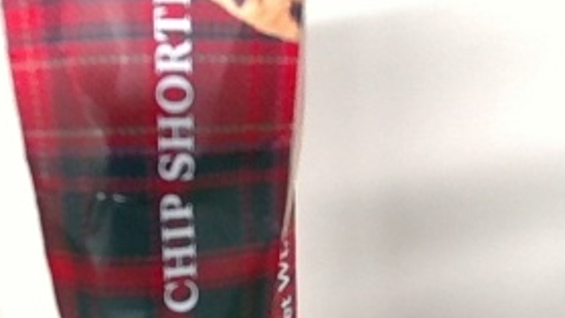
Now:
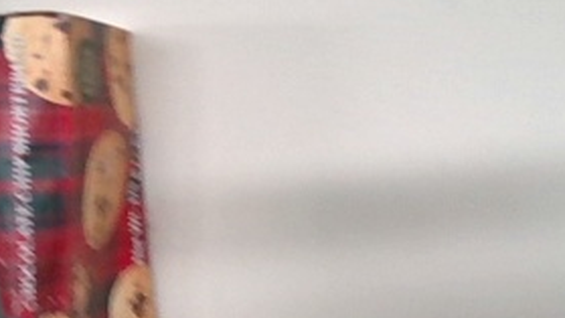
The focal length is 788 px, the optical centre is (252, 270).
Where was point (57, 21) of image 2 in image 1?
moved
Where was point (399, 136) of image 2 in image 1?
[315, 135]
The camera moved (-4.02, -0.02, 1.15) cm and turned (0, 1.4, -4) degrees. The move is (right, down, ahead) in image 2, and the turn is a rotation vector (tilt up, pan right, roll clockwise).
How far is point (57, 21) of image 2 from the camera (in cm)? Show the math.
In image 1: it moved, so can't triangulate
Depth by eye ≈ 26.6 cm
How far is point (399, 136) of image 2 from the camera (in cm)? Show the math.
In image 1: (315, 135)
Lens distortion: small
Without the rotation = (315, 135) rotated by (0, -1.4, 4) degrees = (305, 139)
Disparity in x = 305 - 399 = -94 px
Pixels from centre = 305 - 252 = 53 px
Depth = (focal length · move right - pixels from centre · move ahead) / disparity = (788 · (-4.02) - 53 · 1.15) / (-94) = (-3167.76 - 60.95) / (-94) = -3228.71 / (-94) = 34.3 cm
